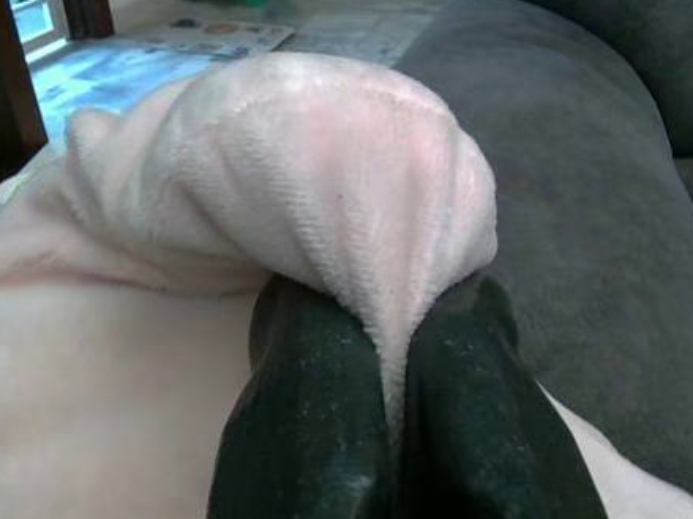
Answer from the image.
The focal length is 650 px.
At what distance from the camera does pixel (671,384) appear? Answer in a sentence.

From where the picture was taken, pixel (671,384) is about 26.7 cm away.

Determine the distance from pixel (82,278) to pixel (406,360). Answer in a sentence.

Pixel (82,278) and pixel (406,360) are 7.8 cm apart.

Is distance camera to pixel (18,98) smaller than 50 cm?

Nope.

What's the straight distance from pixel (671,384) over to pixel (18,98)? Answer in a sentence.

A straight line from pixel (671,384) to pixel (18,98) would be 84.4 cm long.

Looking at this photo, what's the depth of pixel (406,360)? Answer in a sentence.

From where the picture was taken, pixel (406,360) is about 6.7 cm away.

